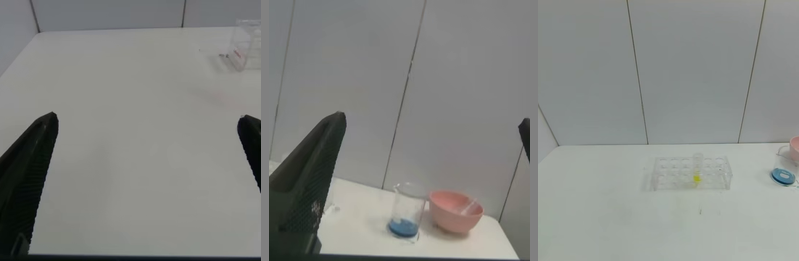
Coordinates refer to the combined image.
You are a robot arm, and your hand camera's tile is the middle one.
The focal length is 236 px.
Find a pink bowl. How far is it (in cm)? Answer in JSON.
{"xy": [454, 213], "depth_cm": 56.1}
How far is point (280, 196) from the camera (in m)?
0.073
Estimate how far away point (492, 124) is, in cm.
73.2
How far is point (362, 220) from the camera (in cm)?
57.2
